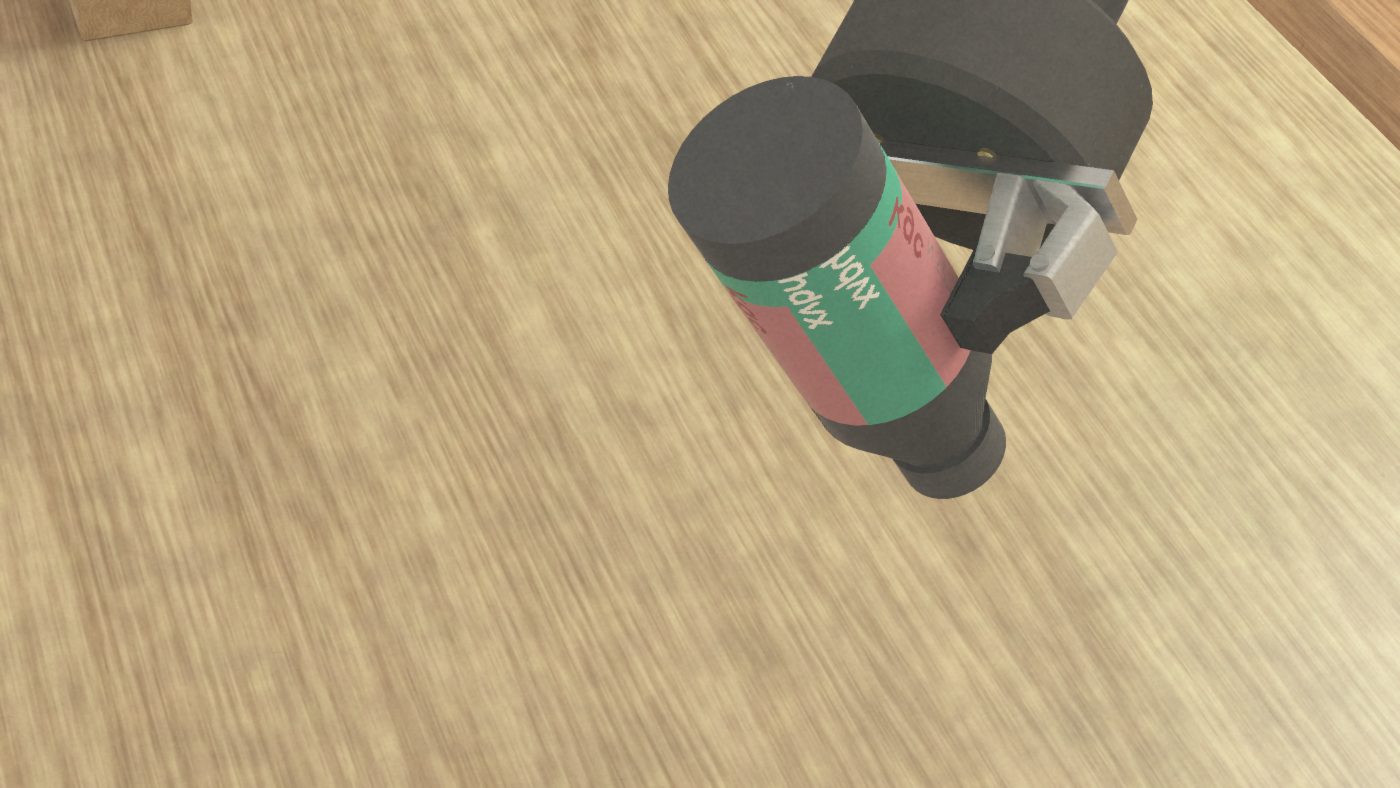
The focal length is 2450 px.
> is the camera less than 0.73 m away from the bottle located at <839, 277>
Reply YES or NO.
YES
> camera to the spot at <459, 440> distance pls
~2.09 m
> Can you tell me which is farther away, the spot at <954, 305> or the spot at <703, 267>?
the spot at <703, 267>
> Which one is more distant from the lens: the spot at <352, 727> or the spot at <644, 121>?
the spot at <644, 121>
